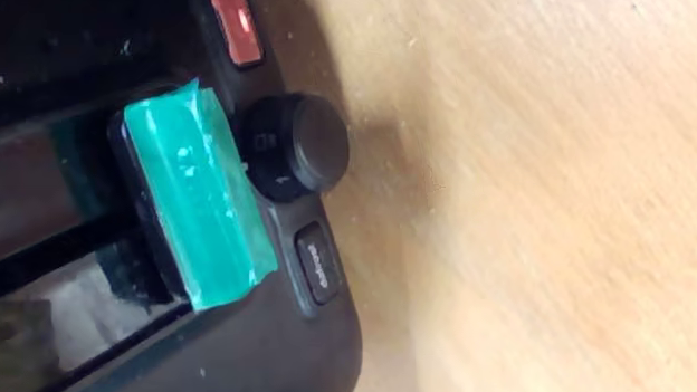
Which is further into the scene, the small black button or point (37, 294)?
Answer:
the small black button
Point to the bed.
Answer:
bed not visible
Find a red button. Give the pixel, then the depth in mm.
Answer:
(238, 24), 291 millimeters
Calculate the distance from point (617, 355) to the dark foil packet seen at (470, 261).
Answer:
no dark foil packet visible
